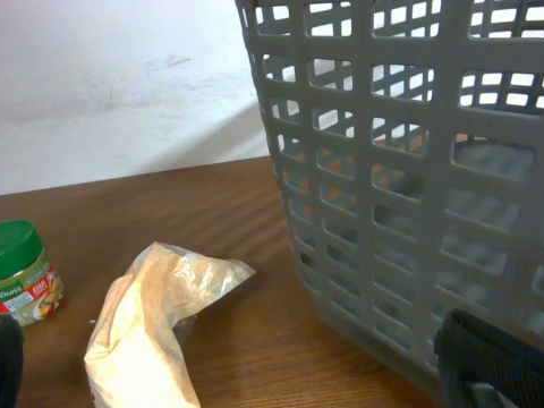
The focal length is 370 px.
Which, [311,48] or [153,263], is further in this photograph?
[153,263]

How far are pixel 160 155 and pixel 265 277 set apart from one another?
0.337 meters

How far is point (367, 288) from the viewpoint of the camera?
8.80 inches

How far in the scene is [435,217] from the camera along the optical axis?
0.155 m

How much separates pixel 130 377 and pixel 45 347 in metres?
0.148

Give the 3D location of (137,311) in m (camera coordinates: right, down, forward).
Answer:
(-0.092, 0.073, 0.245)

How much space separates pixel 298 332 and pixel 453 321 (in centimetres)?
23.2

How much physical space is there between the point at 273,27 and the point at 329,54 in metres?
0.038

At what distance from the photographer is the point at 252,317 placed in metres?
0.322

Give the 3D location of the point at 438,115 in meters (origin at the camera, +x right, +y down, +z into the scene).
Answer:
(0.058, -0.031, 0.132)

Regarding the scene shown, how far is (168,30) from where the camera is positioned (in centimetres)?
51.8

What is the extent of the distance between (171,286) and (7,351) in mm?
199

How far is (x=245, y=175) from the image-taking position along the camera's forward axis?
1.881ft

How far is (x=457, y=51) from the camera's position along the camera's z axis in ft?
0.382

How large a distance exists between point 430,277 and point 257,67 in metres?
0.131

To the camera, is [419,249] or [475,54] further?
[419,249]

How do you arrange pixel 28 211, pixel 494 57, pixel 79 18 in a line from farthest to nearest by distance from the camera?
pixel 28 211 > pixel 79 18 > pixel 494 57

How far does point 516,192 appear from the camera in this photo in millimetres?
126

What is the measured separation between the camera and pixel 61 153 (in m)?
0.583

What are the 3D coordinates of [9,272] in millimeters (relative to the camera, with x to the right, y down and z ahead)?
(-225, 59, 300)

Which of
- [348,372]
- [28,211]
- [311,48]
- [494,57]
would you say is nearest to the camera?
[494,57]

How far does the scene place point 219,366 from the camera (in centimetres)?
28.2
